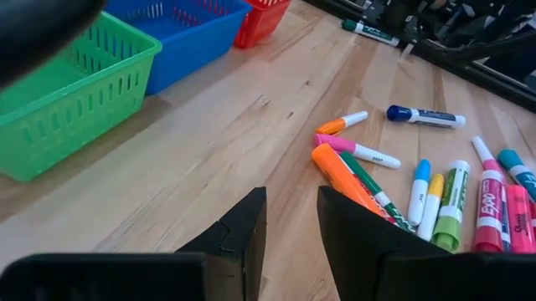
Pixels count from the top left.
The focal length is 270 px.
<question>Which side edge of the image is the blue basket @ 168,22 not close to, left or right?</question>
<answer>right</answer>
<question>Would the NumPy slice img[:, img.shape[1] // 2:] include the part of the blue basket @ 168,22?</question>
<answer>no</answer>
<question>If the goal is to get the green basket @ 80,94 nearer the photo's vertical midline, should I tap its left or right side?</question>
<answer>left</answer>
